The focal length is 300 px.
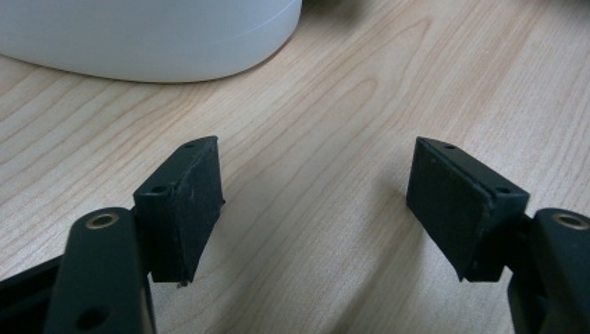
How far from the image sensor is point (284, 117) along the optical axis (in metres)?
0.120

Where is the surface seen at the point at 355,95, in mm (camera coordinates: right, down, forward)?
(25, -30, 125)

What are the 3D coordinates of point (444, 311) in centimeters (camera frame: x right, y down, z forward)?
(4.5, 4.4, 9.1)

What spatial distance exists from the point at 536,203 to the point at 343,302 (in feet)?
0.254

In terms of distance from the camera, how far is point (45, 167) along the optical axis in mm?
110

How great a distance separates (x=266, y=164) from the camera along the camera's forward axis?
0.112 metres

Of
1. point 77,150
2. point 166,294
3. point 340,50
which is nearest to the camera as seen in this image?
point 166,294

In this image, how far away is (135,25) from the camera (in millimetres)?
102

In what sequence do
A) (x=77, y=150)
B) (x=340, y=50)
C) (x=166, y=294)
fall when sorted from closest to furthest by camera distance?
(x=166, y=294) → (x=77, y=150) → (x=340, y=50)

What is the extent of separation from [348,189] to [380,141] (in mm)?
24

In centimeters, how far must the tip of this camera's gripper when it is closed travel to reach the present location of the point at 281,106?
2.7

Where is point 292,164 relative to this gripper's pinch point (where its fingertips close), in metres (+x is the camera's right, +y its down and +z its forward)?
(-0.006, 0.004, 0.004)

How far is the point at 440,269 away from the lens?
0.096m

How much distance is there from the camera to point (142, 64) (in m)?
0.115

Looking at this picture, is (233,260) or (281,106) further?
(281,106)

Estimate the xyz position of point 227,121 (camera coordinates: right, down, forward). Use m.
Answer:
(-0.027, -0.018, 0.119)

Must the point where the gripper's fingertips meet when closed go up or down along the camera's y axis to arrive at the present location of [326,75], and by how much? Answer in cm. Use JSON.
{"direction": "up", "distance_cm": 3.5}

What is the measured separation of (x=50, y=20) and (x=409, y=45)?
5.58 inches

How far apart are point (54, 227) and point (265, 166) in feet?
0.241

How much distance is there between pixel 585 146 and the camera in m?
0.116

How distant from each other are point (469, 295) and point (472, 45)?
110mm

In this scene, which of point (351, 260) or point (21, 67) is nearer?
point (351, 260)

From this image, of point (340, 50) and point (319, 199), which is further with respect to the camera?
point (340, 50)

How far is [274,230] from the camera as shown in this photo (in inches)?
3.98

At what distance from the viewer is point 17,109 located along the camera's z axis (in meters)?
0.121

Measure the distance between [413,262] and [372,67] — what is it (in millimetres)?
82

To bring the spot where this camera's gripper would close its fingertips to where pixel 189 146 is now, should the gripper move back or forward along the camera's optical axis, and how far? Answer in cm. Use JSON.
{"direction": "back", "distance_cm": 3.1}
